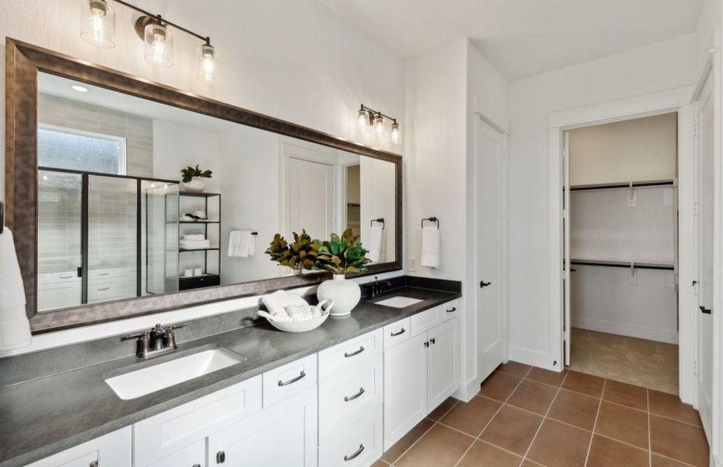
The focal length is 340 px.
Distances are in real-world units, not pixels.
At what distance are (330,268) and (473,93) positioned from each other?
6.39 ft

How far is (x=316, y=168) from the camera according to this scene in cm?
238

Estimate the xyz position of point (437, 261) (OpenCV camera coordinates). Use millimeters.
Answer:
(634, 236, 2859)

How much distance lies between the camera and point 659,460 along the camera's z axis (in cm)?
207

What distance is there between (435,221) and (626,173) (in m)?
2.99

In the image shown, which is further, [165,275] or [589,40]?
[589,40]

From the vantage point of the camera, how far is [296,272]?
222cm

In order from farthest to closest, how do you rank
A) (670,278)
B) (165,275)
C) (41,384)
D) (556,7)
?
(670,278) → (556,7) → (165,275) → (41,384)

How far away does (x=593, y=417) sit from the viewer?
2.53m

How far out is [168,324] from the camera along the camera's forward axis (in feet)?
5.16

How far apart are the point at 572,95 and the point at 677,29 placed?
2.62 feet

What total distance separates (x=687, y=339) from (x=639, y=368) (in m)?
0.82

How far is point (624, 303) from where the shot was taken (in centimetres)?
428

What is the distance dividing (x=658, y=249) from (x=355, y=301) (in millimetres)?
4075

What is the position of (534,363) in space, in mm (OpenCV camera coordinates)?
(1738, 1312, 3463)

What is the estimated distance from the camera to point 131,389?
1.33 meters

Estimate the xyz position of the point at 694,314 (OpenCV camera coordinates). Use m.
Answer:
(2.57, 0.63, 2.66)

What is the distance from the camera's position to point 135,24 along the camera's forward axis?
147cm

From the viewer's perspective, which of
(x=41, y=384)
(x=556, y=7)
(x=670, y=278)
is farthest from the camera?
(x=670, y=278)

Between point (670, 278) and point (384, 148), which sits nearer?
point (384, 148)

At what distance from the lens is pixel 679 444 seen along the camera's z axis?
222 centimetres

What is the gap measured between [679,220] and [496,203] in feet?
4.52

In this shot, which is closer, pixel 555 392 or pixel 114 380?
pixel 114 380
